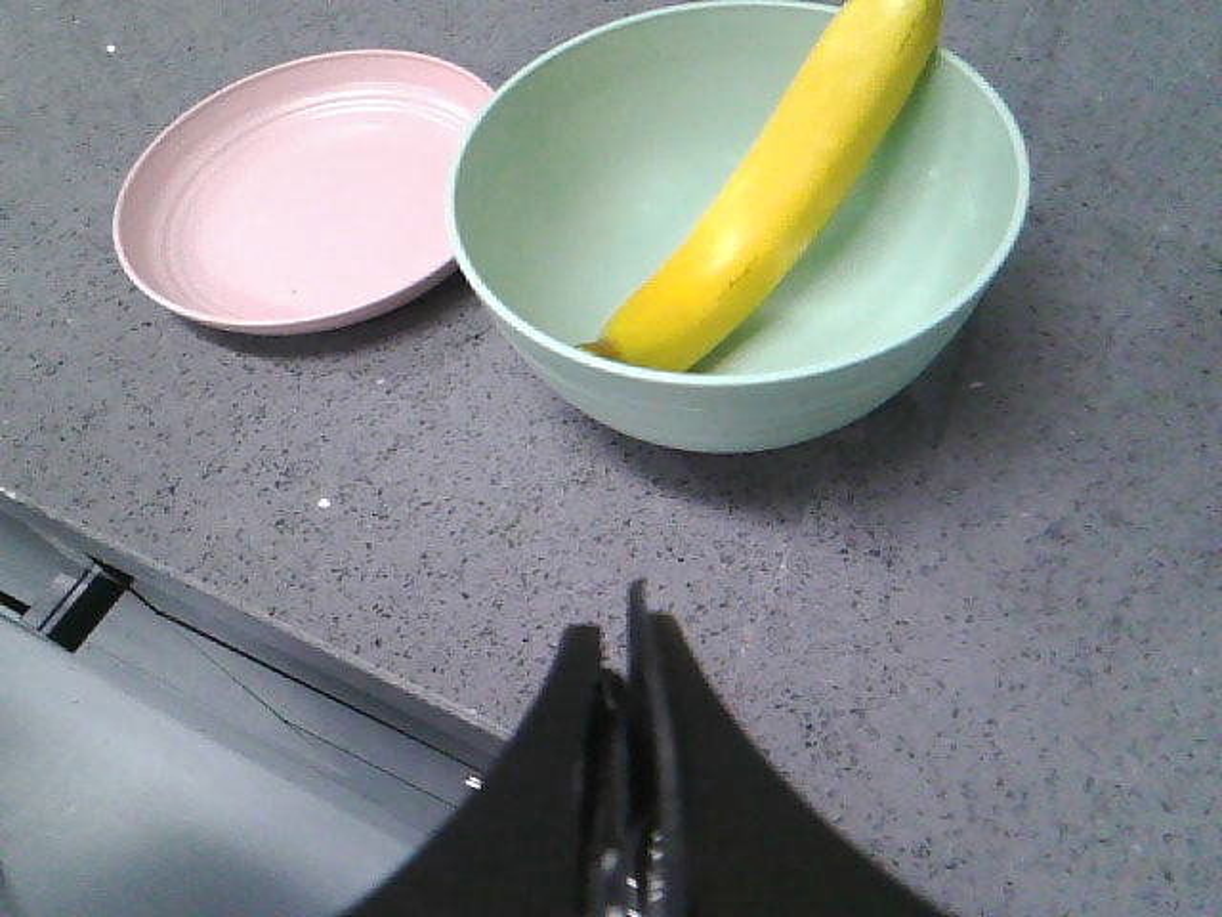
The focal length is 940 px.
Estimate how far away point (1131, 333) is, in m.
0.383
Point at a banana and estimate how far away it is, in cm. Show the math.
Location: (837, 109)
Opposite edges: (742, 159), (826, 223)
Size in pixels = sqrt((826 - 742)**2 + (223 - 159)**2) = 106 px
Real size ~ 4.0 cm
Depth = focal length * real size / size in pixels = 940 * 4.0 / 106 = 35.5 cm
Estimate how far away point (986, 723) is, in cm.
30.1
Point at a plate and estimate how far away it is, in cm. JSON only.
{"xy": [281, 211], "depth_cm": 47.9}
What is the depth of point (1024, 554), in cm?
33.2
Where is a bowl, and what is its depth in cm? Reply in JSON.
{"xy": [596, 157], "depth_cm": 40.2}
